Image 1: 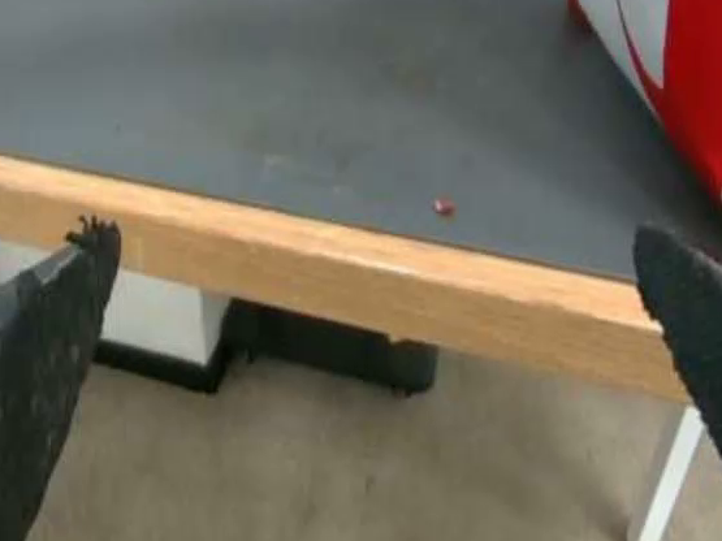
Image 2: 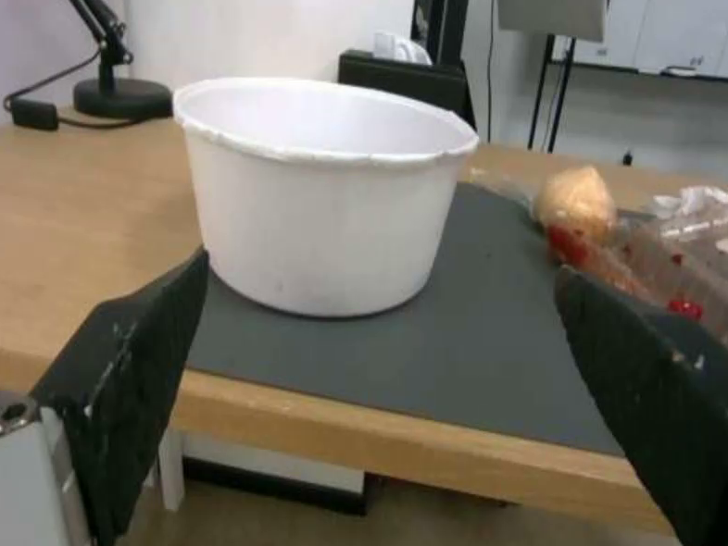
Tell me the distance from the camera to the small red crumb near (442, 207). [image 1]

247 mm

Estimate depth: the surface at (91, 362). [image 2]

79 mm

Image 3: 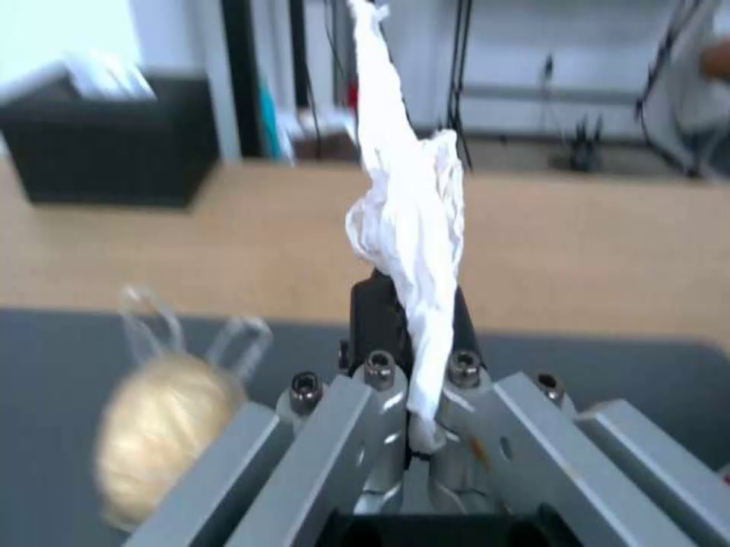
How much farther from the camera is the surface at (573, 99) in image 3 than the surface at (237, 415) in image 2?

2365 mm

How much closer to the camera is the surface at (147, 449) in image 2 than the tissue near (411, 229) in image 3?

35 mm

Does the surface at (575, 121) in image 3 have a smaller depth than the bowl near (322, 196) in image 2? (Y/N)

N

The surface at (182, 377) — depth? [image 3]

231 mm

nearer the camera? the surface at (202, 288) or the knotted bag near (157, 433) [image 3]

The knotted bag near (157, 433)

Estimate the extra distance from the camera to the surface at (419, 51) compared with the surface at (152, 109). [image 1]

63 mm

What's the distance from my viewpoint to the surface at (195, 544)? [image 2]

1070 mm

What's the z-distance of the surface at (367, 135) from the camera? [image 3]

135 mm

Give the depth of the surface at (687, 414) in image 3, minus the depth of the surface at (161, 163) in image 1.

64 mm

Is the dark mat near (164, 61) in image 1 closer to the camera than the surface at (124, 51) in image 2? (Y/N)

Y

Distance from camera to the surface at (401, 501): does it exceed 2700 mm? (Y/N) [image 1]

N

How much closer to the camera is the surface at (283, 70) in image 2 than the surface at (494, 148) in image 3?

1957 mm

